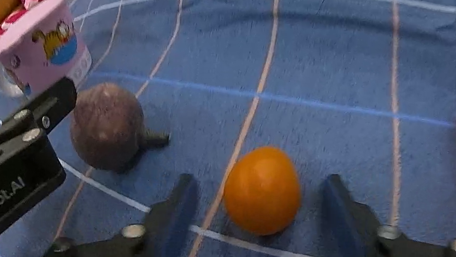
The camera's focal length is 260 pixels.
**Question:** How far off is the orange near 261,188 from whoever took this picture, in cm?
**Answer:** 10.3 cm

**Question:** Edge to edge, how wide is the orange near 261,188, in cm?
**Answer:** 3.3 cm

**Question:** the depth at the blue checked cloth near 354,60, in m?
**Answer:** 0.173 m

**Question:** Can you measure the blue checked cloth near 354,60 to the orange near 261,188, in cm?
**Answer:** 11.7 cm

